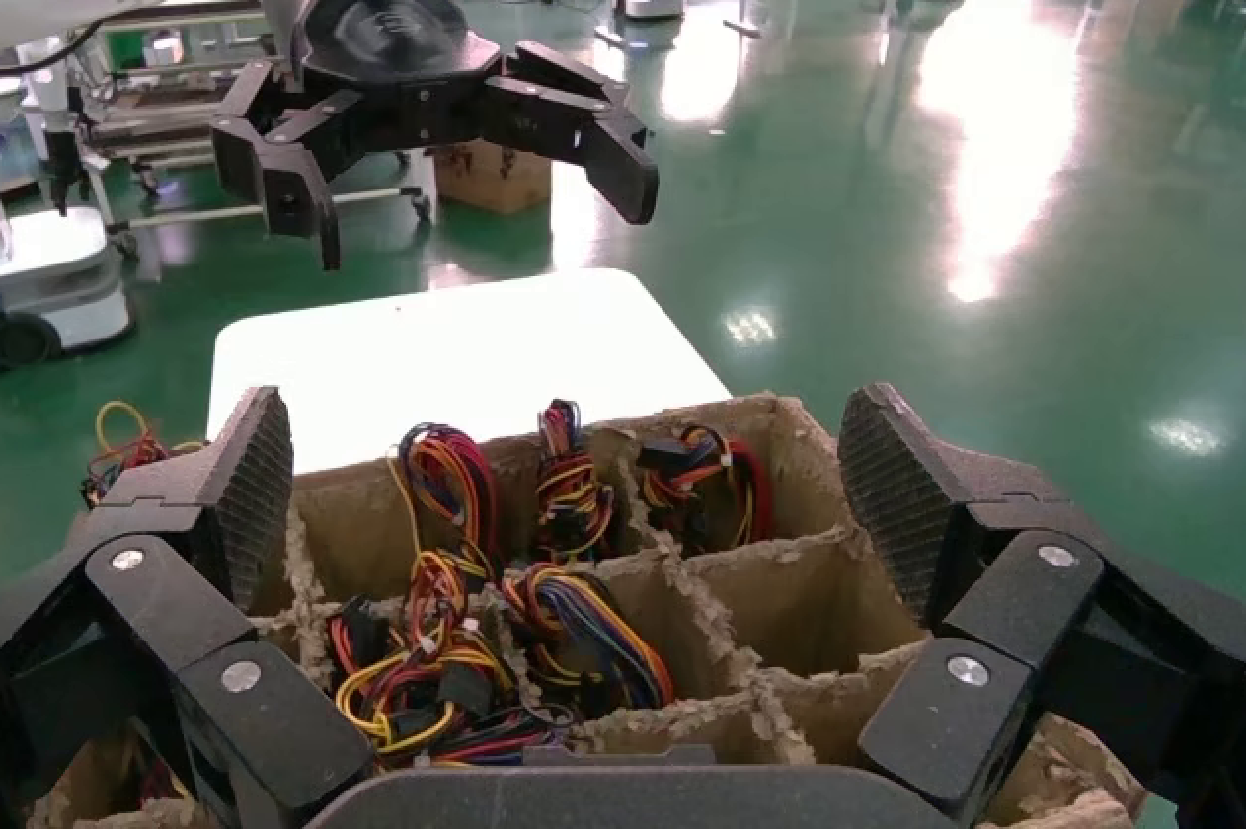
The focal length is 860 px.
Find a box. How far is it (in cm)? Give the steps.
Location: (496, 178)
Endpoints: (436, 163), (549, 192)
Apparent size = sqrt((549 - 436)^2 + (192 - 163)^2) = 117 px
True size: about 47.1 cm
Distance from the camera = focal length * true size / apparent size = 860 * 47.1 / 117 = 346.2 cm
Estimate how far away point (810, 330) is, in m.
2.55
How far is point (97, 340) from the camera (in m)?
2.62
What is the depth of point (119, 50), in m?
3.77
